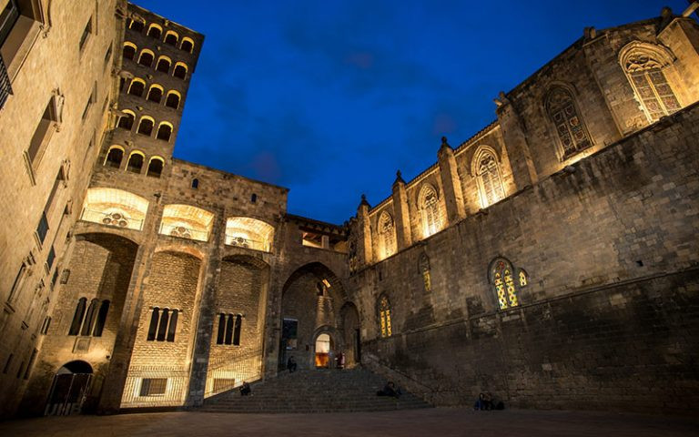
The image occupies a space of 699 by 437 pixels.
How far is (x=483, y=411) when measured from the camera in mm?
13023

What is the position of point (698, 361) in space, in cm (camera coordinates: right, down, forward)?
(977, 401, 955)

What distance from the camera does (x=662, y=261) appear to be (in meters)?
10.7

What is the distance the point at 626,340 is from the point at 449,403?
8069 millimetres

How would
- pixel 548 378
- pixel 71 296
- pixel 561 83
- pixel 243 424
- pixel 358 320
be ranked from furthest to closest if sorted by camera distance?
pixel 358 320, pixel 71 296, pixel 561 83, pixel 548 378, pixel 243 424

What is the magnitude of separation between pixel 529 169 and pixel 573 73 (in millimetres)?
4654

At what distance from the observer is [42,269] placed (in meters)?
11.9

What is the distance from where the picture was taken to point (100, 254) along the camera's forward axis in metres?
20.0

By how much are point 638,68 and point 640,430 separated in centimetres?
1351

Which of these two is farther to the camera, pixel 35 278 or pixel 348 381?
pixel 348 381

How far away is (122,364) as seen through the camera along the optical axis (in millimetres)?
16719

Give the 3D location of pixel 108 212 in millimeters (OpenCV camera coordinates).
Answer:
(-15001, -369, 21266)

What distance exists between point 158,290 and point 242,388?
8.24m

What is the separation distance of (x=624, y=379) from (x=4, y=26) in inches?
691

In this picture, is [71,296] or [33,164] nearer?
[33,164]

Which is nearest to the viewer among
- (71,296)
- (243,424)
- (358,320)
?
(243,424)

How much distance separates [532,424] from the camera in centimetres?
875

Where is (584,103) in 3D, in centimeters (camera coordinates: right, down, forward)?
(1009, -494, 1463)

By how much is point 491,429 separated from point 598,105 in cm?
1332

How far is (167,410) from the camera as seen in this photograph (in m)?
16.7

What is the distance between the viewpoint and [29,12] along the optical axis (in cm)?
612

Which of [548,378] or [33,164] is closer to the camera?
[33,164]

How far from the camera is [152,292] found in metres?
20.9
